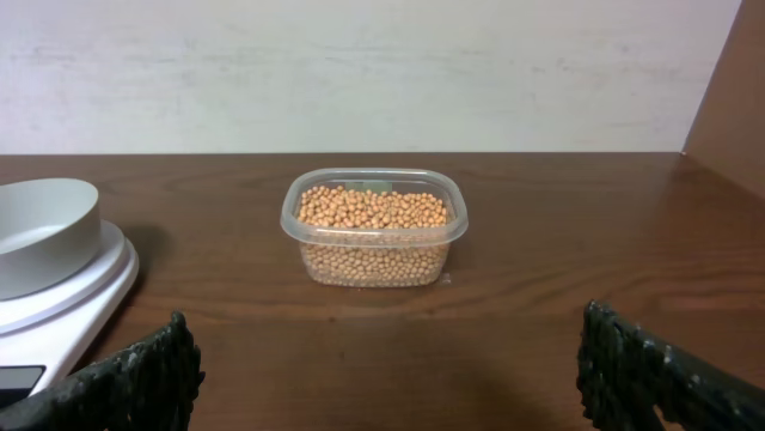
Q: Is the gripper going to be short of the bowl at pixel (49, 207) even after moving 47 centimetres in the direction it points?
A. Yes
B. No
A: B
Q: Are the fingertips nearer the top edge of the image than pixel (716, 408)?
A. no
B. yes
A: B
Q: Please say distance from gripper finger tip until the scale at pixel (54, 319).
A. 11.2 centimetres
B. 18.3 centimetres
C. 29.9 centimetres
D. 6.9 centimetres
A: C
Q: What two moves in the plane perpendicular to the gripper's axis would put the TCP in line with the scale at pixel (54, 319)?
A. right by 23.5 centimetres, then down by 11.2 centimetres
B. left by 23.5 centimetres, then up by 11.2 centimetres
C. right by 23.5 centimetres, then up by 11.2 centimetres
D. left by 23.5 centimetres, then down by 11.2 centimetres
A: D
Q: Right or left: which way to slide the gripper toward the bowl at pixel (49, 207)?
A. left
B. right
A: A
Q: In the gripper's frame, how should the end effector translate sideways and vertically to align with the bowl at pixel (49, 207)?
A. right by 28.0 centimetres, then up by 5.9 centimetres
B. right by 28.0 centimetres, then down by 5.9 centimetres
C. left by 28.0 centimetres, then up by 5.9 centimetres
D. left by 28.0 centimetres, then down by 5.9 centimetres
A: D
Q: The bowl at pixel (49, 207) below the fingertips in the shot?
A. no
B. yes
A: A
